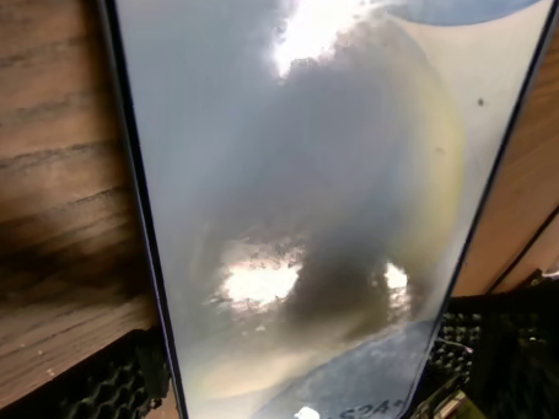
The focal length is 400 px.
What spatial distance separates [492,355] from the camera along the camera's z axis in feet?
0.280

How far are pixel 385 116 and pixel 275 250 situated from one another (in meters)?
0.035

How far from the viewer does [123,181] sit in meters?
0.080

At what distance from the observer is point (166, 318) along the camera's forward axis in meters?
0.090

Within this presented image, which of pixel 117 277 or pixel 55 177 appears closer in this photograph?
pixel 55 177

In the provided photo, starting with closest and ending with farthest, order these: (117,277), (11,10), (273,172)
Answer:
1. (11,10)
2. (273,172)
3. (117,277)

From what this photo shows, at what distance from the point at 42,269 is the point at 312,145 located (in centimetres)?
5.9

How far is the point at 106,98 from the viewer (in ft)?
0.226

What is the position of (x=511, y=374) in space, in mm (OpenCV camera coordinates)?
(46, 33, 76)

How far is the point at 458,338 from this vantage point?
0.128m

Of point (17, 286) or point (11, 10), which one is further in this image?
point (17, 286)

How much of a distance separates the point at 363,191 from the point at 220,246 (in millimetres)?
31

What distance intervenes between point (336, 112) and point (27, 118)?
0.050 metres

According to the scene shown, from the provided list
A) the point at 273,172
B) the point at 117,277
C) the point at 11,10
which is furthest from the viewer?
the point at 117,277

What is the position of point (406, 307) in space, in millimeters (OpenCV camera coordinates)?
(34, 27, 106)

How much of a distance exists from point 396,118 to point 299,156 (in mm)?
20

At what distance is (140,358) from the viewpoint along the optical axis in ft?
0.279

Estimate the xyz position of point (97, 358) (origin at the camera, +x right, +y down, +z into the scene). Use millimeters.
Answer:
(-33, 27, 76)

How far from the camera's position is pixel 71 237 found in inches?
3.24

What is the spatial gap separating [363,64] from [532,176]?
0.211m

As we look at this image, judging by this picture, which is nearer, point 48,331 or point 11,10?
point 11,10

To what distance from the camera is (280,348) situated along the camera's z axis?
4.05 inches

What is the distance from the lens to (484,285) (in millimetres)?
342
